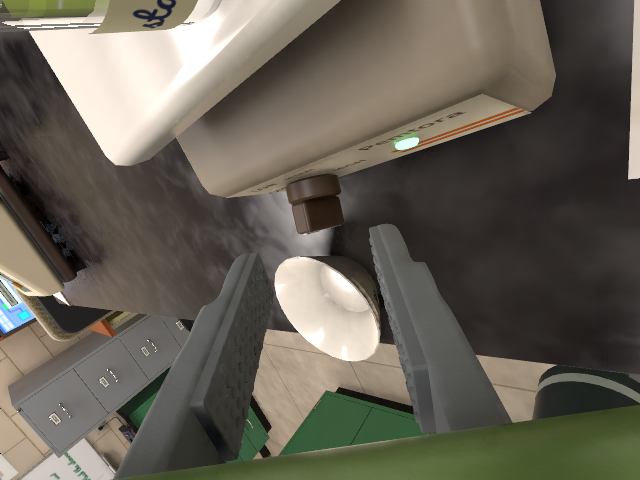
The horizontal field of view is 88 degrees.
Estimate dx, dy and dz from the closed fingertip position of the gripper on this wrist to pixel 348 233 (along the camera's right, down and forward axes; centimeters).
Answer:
(1.9, -0.9, 6.8)

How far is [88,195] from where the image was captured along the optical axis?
48.4 centimetres

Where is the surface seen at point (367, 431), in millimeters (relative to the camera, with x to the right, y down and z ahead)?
(249, 1003, 1730)

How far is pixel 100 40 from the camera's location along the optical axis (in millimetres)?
89

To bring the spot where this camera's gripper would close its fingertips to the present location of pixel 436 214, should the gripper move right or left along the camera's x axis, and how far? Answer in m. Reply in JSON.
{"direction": "right", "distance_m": 0.061}

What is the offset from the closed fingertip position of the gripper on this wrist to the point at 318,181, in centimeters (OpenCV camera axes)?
(0.0, -3.0, 0.0)

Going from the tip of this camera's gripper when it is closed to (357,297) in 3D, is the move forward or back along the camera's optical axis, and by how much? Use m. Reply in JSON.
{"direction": "forward", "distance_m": 0.089}

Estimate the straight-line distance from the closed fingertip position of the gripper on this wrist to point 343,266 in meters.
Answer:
0.059

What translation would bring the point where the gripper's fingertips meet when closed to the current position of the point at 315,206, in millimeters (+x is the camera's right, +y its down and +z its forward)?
(-2, -20, 5)

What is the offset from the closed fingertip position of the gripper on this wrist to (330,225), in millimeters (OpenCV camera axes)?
(5, -11, 12)

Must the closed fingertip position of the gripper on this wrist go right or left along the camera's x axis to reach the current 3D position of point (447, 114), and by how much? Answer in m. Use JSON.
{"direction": "right", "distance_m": 0.036}

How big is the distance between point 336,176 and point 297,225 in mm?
29

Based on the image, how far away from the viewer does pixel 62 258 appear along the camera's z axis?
0.698 metres

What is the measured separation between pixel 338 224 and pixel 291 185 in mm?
31

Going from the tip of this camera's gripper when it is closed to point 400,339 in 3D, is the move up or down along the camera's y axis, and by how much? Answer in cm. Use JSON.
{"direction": "down", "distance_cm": 1.9}

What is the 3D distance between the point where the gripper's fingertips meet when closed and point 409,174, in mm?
64

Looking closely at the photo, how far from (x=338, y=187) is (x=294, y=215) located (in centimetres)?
2.4

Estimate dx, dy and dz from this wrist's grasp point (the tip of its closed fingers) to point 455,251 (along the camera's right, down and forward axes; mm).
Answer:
(72, 2, 29)

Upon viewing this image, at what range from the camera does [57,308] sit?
179.6 cm

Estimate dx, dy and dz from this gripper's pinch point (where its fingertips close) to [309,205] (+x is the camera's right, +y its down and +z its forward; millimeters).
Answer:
(-4, -20, 3)
